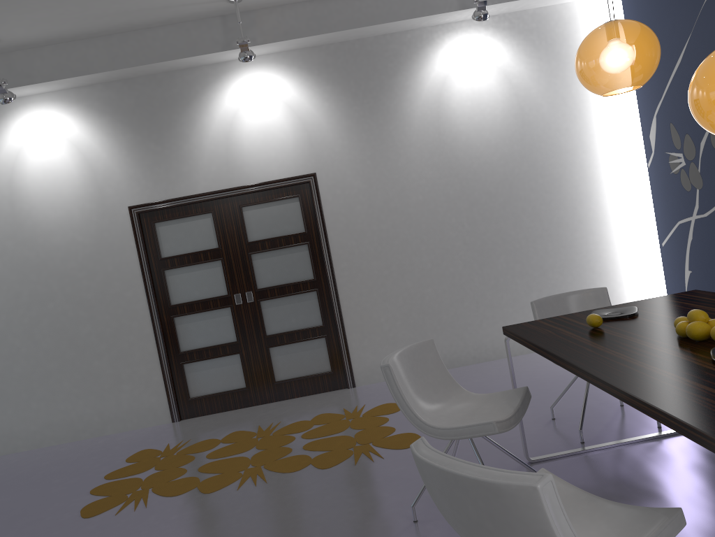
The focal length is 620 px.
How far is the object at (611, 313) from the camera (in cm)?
321.8
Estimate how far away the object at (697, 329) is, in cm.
243.5
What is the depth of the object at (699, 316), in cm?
248.8
